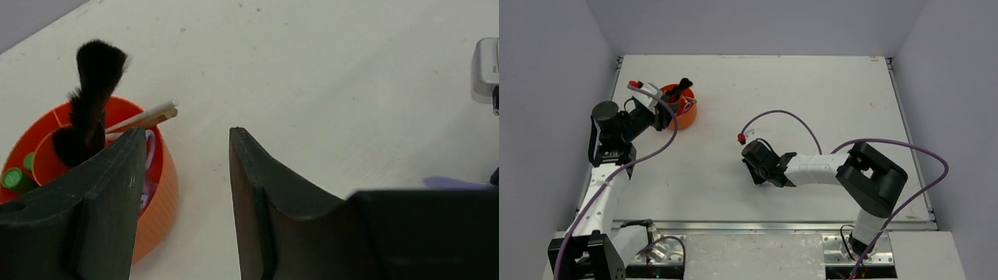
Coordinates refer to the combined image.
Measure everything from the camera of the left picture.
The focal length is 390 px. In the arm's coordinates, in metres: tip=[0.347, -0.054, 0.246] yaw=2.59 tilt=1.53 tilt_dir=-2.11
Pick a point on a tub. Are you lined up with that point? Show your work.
Tub: at (165, 191)
Spot straight below the gripper: (238, 274)
Error right in the picture ≈ -0.052 m
Error up in the picture ≈ 0.052 m
Picture right, in the arm's axes = (cos(yaw), sin(yaw)) = (cos(2.59), sin(2.59)) = (-0.852, 0.524)
Picture up, in the arm's axes = (-sin(yaw), cos(yaw)) = (-0.524, -0.852)
Move = error right * picture right + error up * picture up = -0.052 * (-0.852, 0.524) + 0.052 * (-0.524, -0.852) = (0.017, -0.072) m
New position = tip + move = (0.347, -0.054) + (0.017, -0.072) = (0.364, -0.126) m
Length of the move = sqrt(0.017^2 + (-0.072)^2) = 0.074 m
Lined up (within 0.02 m)? 0.074 >= 0.02, so no
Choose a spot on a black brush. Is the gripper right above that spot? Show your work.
Black brush: at (92, 103)
Spot straight below the gripper: (238, 274)
Error right in the picture ≈ -0.072 m
Error up in the picture ≈ 0.063 m
Picture right, in the arm's axes = (cos(yaw), sin(yaw)) = (cos(2.59), sin(2.59)) = (-0.852, 0.524)
Picture up, in the arm's axes = (-sin(yaw), cos(yaw)) = (-0.524, -0.852)
Move = error right * picture right + error up * picture up = -0.072 * (-0.852, 0.524) + 0.063 * (-0.524, -0.852) = (0.028, -0.091) m
New position = tip + move = (0.347, -0.054) + (0.028, -0.091) = (0.375, -0.145) m
Length of the move = sqrt(0.028^2 + (-0.091)^2) = 0.095 m
Lined up (within 0.02 m)? 0.095 >= 0.02, so no
